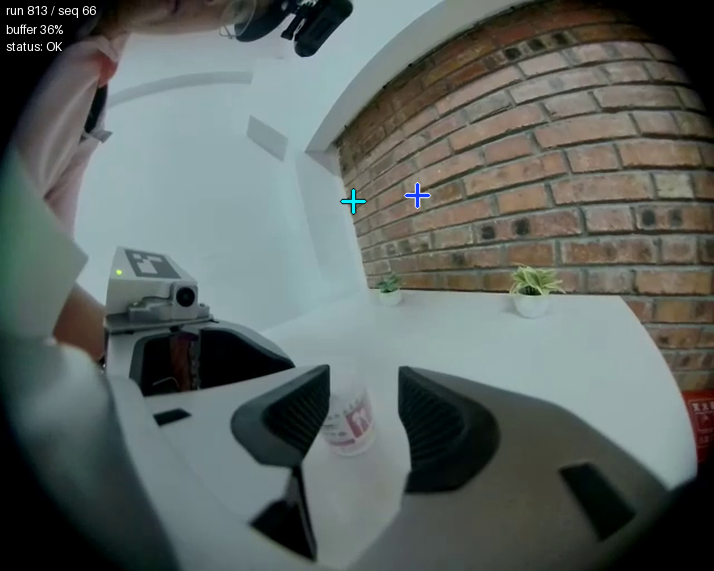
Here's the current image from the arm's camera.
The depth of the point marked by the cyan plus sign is 67.2 cm.
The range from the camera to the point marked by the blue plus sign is 44.2 cm.
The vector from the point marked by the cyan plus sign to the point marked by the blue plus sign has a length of 31.8 cm.
